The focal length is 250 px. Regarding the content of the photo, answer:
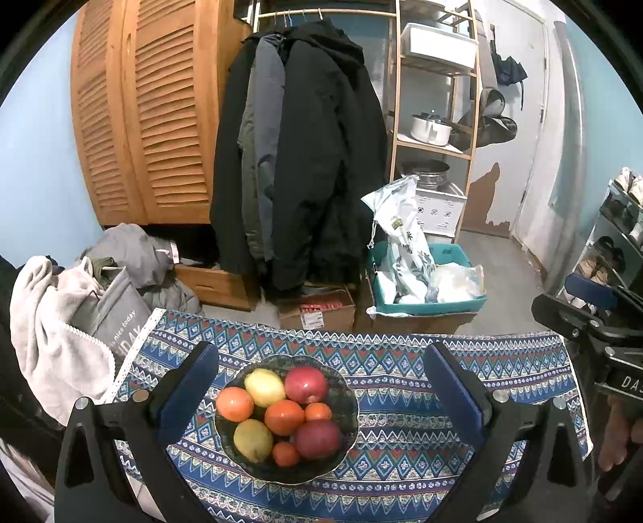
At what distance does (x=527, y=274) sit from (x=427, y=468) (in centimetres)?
162.8

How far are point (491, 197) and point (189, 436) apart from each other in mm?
2075

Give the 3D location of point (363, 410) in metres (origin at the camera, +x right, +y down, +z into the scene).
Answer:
(0.078, 0.248, 0.389)

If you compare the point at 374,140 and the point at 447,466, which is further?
the point at 374,140

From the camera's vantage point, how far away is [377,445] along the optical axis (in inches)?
12.86

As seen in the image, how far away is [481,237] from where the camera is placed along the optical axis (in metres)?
1.593

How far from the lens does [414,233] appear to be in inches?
28.64

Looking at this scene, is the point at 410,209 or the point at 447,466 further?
the point at 410,209

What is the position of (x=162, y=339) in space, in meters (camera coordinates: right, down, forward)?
(-0.355, 0.153, 0.462)

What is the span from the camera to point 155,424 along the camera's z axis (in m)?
0.055

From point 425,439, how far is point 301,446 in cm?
22.1

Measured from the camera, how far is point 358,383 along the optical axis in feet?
1.423

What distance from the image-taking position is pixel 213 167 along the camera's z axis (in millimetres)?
626

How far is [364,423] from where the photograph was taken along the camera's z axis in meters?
0.367

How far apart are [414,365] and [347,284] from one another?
0.544 metres

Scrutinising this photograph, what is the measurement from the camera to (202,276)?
0.921m

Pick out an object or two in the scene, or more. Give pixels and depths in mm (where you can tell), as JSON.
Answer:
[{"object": "dark bowl", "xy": [349, 417], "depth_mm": 358}, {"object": "patterned blue cloth", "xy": [401, 478]}]
